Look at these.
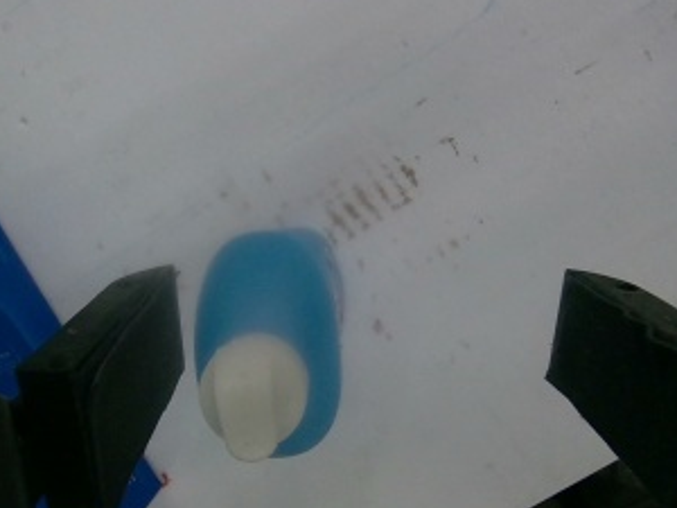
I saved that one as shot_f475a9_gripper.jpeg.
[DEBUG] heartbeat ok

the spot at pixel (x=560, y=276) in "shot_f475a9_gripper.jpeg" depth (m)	0.332
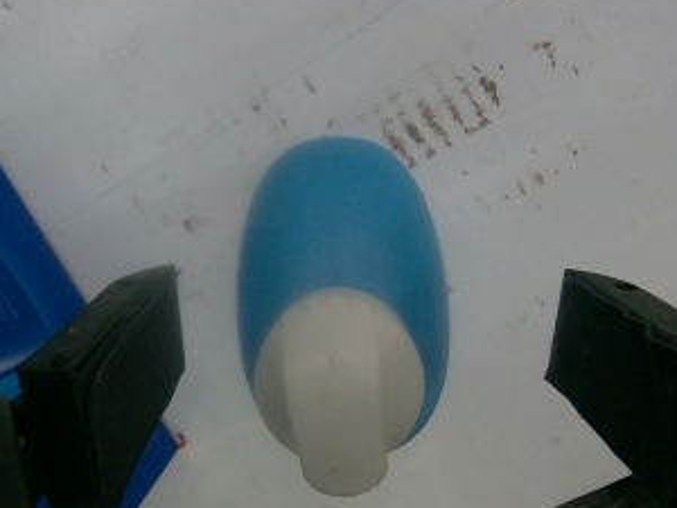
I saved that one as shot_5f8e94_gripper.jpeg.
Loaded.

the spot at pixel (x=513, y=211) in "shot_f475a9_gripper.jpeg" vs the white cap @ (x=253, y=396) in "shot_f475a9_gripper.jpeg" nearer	white cap @ (x=253, y=396) in "shot_f475a9_gripper.jpeg"
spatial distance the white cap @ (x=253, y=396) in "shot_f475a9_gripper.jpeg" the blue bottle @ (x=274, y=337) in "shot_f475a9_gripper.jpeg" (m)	0.023
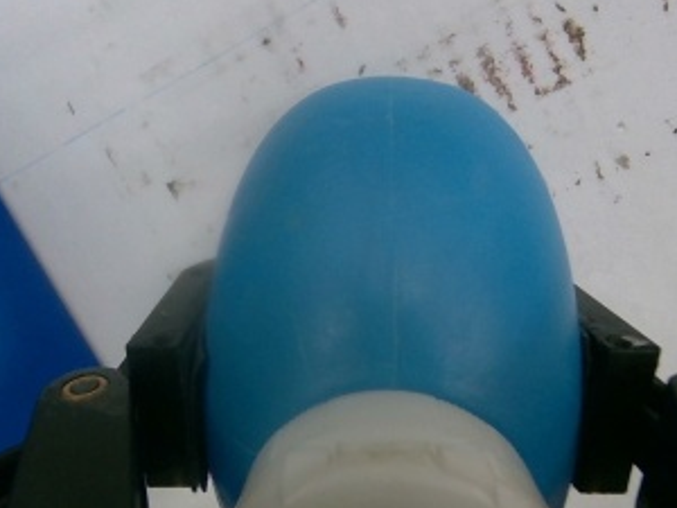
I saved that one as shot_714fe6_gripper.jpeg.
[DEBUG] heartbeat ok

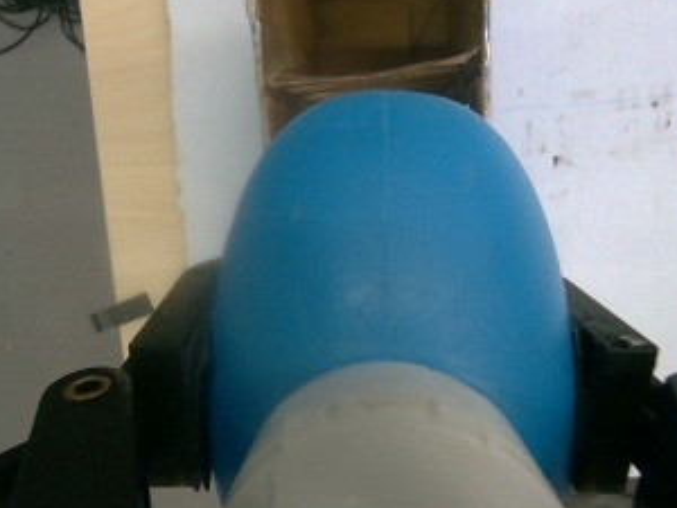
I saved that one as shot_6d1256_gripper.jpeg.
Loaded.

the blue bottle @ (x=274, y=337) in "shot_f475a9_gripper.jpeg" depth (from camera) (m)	0.154
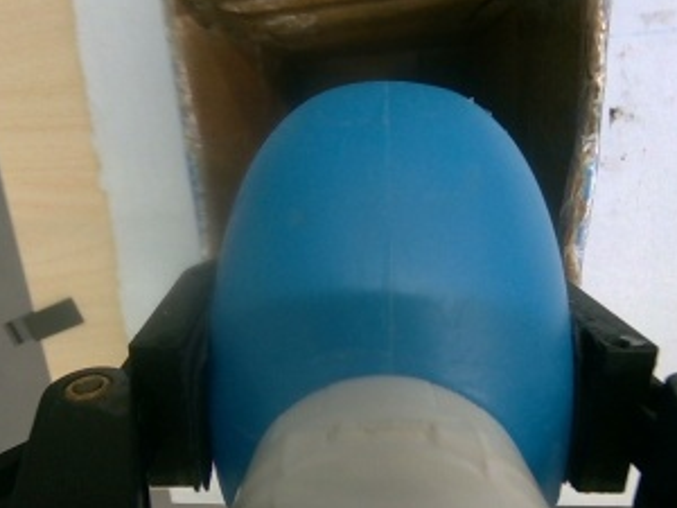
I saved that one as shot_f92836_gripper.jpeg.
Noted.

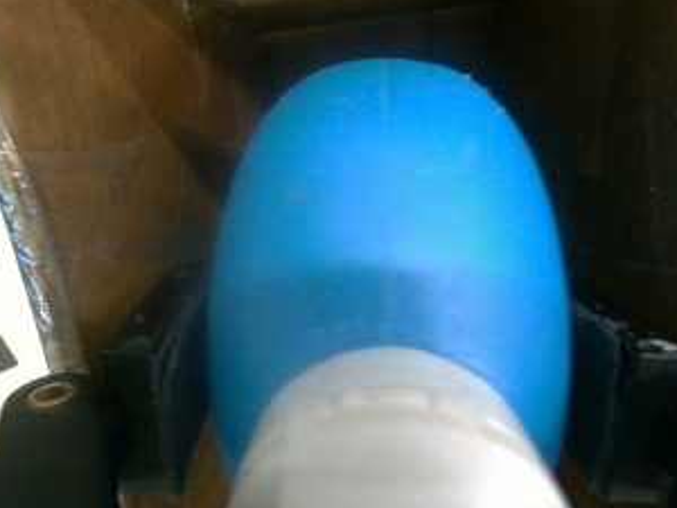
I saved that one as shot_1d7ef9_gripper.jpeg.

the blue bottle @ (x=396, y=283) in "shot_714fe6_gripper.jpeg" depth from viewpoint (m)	0.070
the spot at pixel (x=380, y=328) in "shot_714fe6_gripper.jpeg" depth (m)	0.068
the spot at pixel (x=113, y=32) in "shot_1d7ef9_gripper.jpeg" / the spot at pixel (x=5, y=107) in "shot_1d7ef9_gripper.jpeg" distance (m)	0.033
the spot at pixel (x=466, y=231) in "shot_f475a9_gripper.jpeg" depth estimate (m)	0.331
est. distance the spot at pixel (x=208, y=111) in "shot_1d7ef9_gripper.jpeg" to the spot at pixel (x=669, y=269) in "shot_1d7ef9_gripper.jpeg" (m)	0.107
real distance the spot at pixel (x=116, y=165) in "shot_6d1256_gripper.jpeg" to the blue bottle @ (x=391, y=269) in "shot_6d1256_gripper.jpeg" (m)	0.427
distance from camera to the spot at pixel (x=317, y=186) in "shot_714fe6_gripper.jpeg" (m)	0.077
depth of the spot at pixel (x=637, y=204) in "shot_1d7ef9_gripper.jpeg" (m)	0.093
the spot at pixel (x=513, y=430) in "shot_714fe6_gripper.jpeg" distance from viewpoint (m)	0.069
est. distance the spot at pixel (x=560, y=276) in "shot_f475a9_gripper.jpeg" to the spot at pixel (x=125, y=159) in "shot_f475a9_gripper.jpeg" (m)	0.305
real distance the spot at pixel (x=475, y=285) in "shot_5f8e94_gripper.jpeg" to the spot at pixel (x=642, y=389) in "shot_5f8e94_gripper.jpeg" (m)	0.205
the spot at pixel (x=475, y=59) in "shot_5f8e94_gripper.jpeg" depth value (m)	0.261
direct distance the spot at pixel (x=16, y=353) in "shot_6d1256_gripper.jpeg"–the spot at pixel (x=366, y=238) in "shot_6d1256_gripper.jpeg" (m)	1.406
